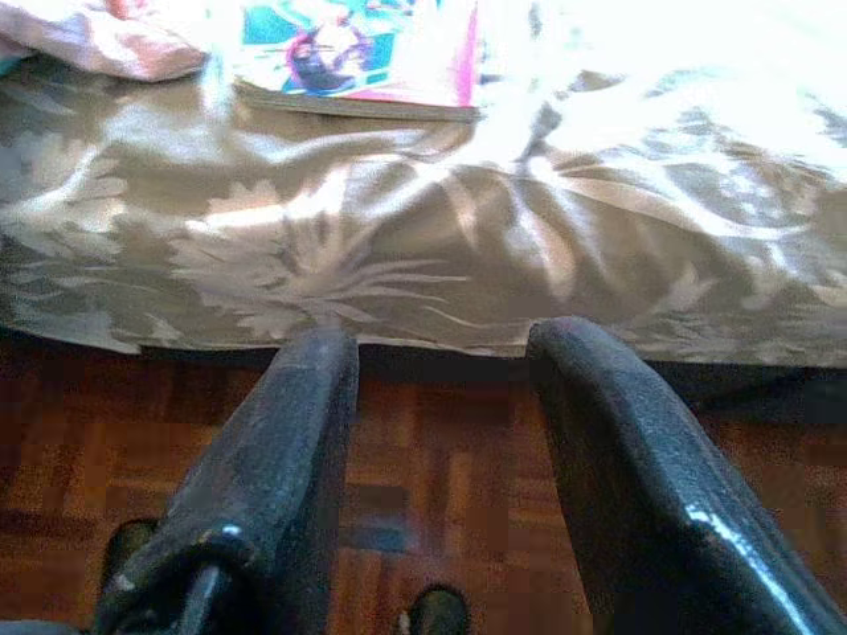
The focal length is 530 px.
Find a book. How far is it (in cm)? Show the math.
Position in the image: (354, 58)
Endpoints: (236, 60), (477, 60)
Size in the image = 477 − 236 = 241 px
Real size ≈ 14.8 cm
Distance from the camera = focal length × real size / size in the image = 530 × 14.8 / 241 = 32.5 cm
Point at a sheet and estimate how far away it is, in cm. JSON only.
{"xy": [645, 185], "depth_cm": 33.3}
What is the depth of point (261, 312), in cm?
42.8
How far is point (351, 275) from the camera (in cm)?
37.4
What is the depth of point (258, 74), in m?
0.320
